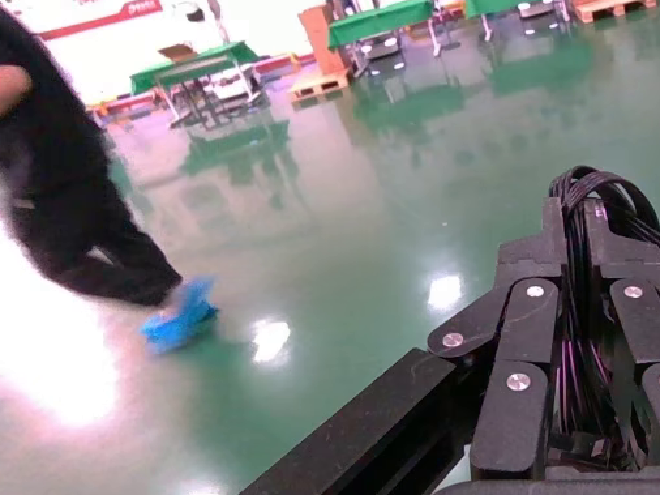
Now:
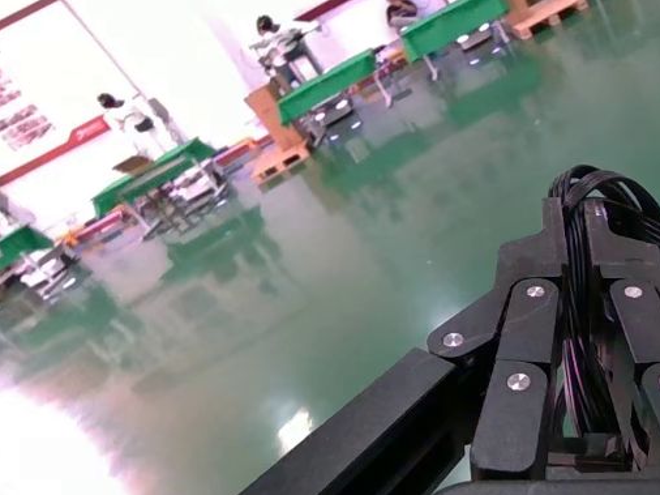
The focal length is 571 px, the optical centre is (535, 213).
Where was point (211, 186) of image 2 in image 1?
[246, 91]
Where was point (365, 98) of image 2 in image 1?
[414, 41]
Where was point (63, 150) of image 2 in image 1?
[112, 20]
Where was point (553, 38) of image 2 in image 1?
[613, 28]
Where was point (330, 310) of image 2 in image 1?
[335, 242]
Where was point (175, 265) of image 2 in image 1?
[194, 159]
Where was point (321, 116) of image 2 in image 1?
[367, 49]
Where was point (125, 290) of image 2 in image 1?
[143, 171]
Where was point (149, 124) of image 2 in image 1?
[200, 16]
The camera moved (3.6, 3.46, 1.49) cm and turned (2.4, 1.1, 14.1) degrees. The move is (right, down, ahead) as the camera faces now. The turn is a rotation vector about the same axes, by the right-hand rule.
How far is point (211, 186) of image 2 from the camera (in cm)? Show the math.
In image 1: (246, 91)
Lens distortion: small
Without the rotation = (246, 91) rotated by (-2.4, -1.1, -14.1) degrees = (216, 190)
Shift in x = 216 - 211 = 5 px, too small to triangulate
Depth ≈ 620.1 cm
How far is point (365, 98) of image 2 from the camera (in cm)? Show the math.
In image 1: (414, 41)
Lens distortion: small
Without the rotation = (414, 41) rotated by (-2.4, -1.1, -14.1) degrees = (369, 101)
Shift in x = 369 - 365 = 4 px, too small to triangulate
Depth ≈ 702.7 cm
